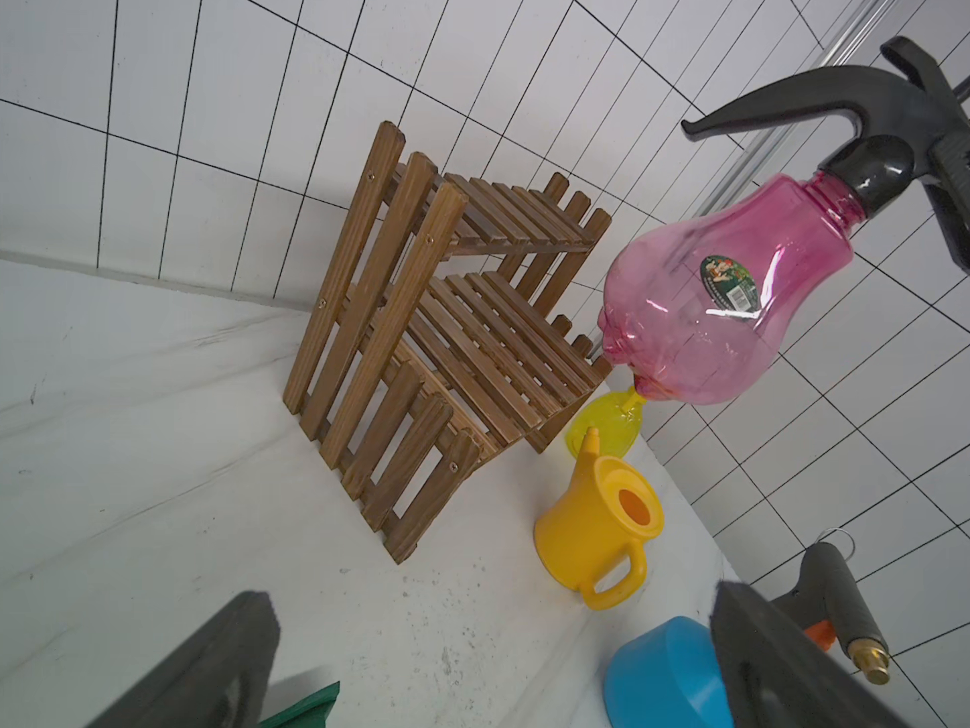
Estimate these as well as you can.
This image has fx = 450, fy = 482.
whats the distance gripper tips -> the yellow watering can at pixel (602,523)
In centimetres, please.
about 38.9 cm
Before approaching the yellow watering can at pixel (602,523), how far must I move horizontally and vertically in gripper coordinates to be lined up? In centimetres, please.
12.7 cm to the right and 25.7 cm down
